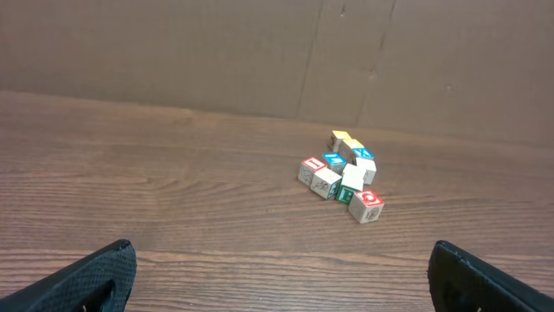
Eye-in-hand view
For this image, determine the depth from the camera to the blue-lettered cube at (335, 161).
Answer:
43.5 centimetres.
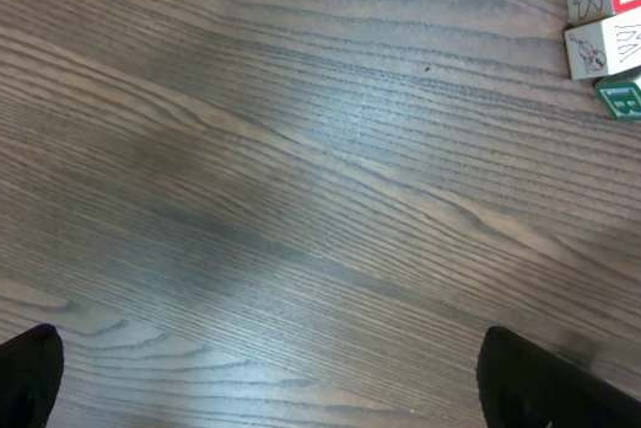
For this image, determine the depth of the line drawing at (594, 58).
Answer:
22.6 centimetres.
